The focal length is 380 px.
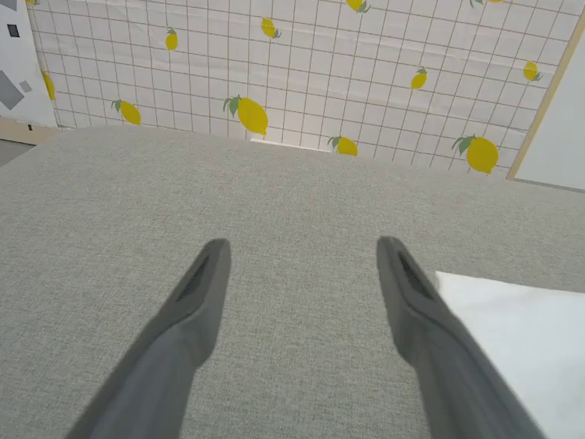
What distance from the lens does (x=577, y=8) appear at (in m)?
0.754

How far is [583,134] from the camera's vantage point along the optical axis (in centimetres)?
105.3

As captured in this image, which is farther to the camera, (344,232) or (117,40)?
(117,40)

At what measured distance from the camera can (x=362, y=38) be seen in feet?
2.779

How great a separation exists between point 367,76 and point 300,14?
0.669 ft

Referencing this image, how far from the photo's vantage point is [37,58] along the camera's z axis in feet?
3.204

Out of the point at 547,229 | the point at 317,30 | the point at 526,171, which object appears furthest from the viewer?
the point at 526,171

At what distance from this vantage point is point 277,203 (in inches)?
14.36

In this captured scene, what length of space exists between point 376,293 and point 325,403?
95 millimetres

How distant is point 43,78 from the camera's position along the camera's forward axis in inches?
39.66

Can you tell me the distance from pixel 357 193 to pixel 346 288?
137 millimetres

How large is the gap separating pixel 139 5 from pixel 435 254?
0.902 metres

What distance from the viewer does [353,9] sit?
2.685ft

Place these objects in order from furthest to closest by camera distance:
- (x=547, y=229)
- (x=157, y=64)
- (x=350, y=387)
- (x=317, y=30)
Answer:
1. (x=157, y=64)
2. (x=317, y=30)
3. (x=547, y=229)
4. (x=350, y=387)

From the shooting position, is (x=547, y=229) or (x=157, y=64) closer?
(x=547, y=229)

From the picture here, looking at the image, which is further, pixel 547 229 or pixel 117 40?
pixel 117 40

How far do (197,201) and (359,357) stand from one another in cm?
21.0

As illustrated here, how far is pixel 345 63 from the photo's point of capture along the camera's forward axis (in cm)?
88.4

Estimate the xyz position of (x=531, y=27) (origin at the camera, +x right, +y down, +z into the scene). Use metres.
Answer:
(0.502, -0.404, 0.786)

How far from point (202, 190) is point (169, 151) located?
10.1 cm

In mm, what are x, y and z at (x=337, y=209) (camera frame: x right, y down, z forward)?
(43, -10, 363)

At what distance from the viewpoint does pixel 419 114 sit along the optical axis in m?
0.925

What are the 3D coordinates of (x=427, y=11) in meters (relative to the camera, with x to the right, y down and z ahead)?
(0.286, -0.440, 0.800)
